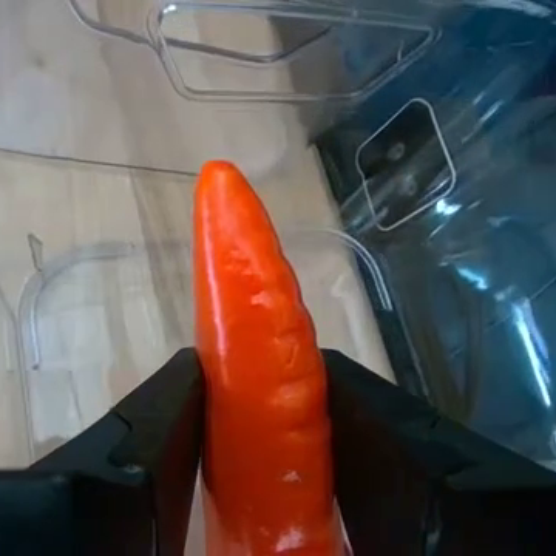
In the gripper frame, the orange carrot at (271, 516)'s up/down displacement from the approach line is 1.0 cm down.
